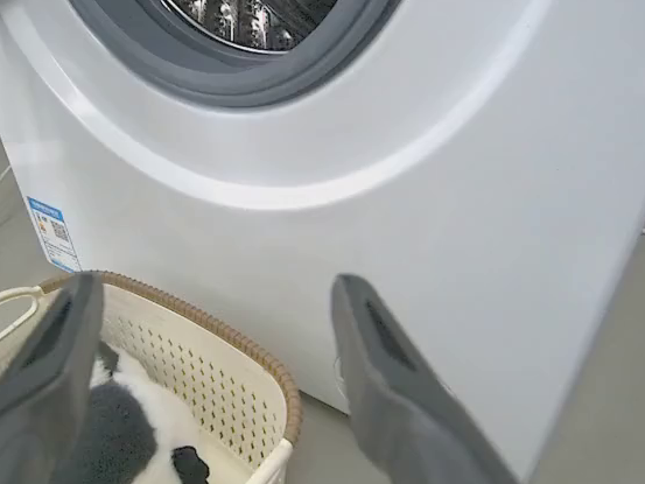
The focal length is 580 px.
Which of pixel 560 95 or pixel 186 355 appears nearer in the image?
pixel 560 95

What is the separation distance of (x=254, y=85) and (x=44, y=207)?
0.374 meters

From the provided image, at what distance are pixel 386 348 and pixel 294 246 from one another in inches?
14.63

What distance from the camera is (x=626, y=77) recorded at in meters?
0.296

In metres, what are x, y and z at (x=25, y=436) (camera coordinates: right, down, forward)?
(-0.040, 0.026, 0.070)

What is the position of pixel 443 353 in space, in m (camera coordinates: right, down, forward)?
(0.088, 0.084, 0.451)

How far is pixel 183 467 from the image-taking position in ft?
1.415

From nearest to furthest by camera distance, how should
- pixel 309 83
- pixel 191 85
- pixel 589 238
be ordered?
pixel 589 238
pixel 309 83
pixel 191 85

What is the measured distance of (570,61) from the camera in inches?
11.91

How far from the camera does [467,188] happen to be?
1.201 ft

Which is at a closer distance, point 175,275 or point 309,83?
point 309,83

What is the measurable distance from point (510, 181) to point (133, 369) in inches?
14.07

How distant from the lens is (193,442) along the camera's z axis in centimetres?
45.3

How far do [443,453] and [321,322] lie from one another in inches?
16.84

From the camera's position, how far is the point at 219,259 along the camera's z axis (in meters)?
0.525

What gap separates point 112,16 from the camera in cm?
46.4

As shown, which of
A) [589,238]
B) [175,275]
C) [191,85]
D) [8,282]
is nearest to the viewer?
[589,238]

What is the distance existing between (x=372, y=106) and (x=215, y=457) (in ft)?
1.132

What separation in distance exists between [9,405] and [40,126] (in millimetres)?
570

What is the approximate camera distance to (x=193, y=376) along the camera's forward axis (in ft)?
1.748

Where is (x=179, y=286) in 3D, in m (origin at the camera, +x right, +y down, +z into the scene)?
(-0.150, 0.046, 0.587)

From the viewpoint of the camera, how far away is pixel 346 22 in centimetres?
36.4

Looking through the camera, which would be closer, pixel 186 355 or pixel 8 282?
pixel 186 355
